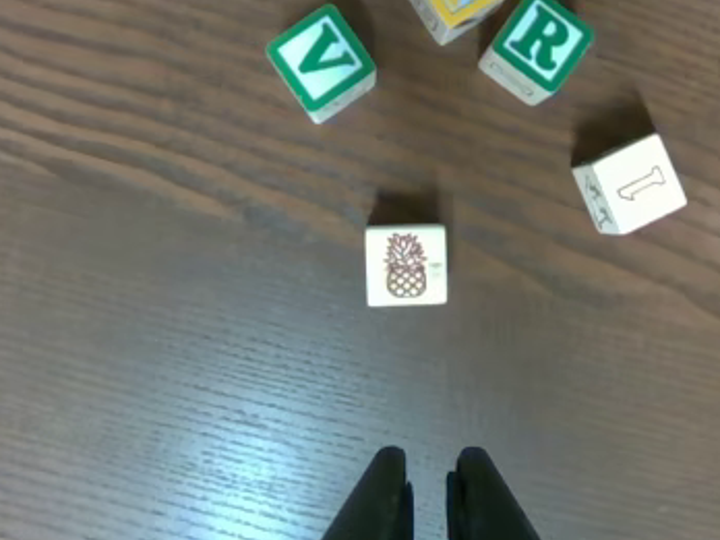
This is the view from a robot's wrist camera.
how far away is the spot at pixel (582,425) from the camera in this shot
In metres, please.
Roughly 0.287 m.

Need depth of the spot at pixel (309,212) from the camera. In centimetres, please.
The spot at pixel (309,212) sits about 28.1 cm away.

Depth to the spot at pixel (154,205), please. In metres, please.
Roughly 0.281 m.

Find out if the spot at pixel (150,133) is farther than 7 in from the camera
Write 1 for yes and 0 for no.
1

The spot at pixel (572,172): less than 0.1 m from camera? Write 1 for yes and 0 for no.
0

